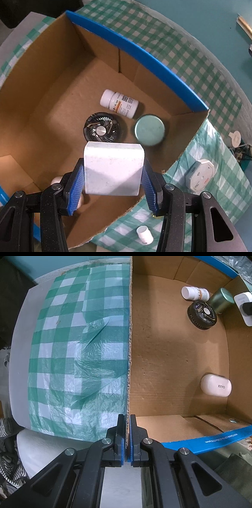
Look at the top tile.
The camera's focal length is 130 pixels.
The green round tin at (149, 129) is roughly 41 mm across.
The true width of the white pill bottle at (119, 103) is 31 mm.
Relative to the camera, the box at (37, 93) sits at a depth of 214 mm.
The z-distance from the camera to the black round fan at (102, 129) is 204 mm.
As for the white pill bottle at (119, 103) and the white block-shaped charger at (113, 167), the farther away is the white pill bottle.
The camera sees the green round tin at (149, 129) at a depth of 164 mm.
